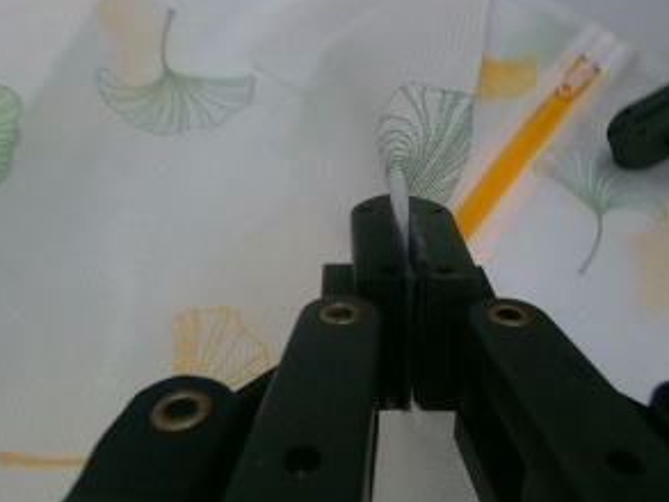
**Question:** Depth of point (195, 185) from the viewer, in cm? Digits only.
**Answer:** 17.5

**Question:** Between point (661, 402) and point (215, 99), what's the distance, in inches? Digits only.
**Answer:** 7.0

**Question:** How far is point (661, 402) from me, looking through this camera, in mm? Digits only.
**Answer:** 59

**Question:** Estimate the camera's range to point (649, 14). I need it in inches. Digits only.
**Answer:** 10.3

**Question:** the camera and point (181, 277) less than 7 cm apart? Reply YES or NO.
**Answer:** NO

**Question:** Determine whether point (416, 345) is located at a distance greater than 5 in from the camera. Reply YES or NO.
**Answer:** NO

